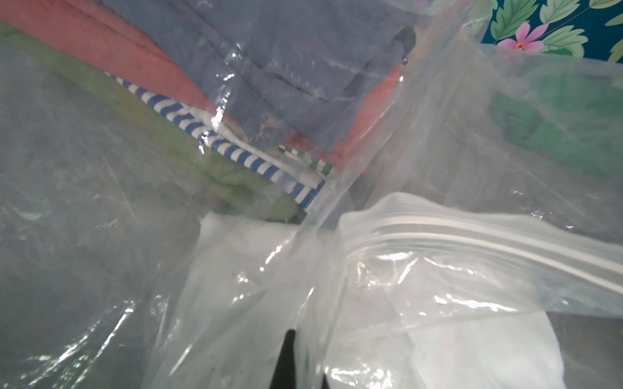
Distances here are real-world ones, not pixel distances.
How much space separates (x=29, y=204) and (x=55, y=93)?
0.08 metres

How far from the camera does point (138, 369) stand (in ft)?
0.40

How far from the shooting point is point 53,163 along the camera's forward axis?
15.4 centimetres

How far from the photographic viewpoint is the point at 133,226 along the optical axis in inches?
5.84

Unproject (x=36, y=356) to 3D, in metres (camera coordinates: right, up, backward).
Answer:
(-0.135, -0.075, -0.113)

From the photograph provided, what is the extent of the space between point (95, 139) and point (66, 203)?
0.152 ft

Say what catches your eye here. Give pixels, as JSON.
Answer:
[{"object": "zip", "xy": [491, 241]}]

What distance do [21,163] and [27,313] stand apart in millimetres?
90

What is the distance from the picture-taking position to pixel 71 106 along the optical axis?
0.563ft

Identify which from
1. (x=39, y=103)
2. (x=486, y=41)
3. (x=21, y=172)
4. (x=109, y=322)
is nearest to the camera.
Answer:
(x=109, y=322)

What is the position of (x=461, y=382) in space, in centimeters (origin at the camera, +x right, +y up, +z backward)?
(8.3, -9.8, -13.2)

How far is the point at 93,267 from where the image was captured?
13.4 cm

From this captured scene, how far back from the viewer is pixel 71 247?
136mm

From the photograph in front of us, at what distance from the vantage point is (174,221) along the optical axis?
155 millimetres

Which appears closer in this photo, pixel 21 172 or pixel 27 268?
pixel 27 268

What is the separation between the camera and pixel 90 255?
0.14 meters

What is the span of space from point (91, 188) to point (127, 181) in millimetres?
20

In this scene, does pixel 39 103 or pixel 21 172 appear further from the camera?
pixel 39 103
